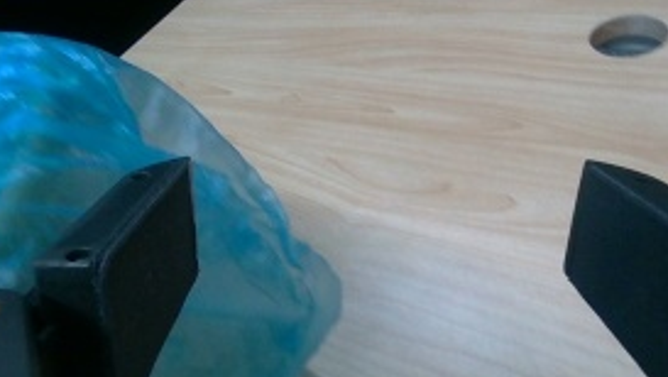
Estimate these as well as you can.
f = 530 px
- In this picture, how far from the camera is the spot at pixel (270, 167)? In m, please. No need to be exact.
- Around 0.41 meters
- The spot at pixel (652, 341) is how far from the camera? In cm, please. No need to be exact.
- Around 8 centimeters
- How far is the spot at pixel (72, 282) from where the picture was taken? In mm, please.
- Around 63 millimeters
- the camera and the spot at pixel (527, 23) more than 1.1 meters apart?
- No
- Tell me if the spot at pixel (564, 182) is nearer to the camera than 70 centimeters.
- Yes
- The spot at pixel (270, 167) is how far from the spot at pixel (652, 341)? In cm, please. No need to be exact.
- Around 35 centimeters
